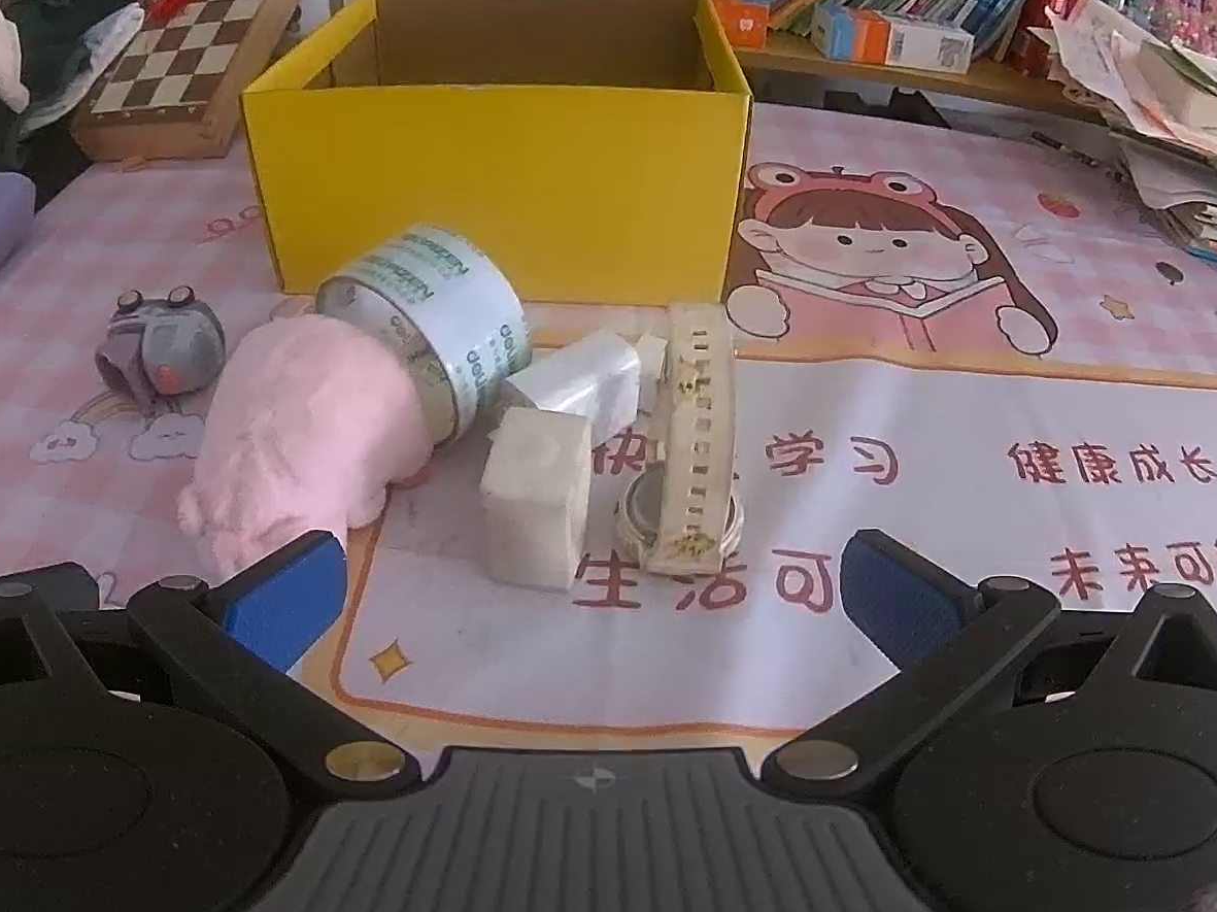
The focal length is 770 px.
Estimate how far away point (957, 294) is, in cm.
41.3
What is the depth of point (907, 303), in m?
0.40
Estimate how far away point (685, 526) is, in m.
0.23
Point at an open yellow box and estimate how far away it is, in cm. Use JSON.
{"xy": [503, 174], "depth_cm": 34.5}
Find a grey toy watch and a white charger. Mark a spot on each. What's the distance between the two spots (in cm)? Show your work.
Grey toy watch: pixel (163, 349), depth: about 30.9 cm
White charger: pixel (580, 380), depth: about 28.8 cm
Offset in the image plane: about 18.9 cm
Depth offset = 30.9 - 28.8 = 2.1 cm
Total distance = sqrt(offset in the image plane^2 + depth offset^2) = sqrt(18.9^2 + 2.1^2) = 19.0 cm
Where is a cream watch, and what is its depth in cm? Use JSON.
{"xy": [694, 432], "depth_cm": 22.6}
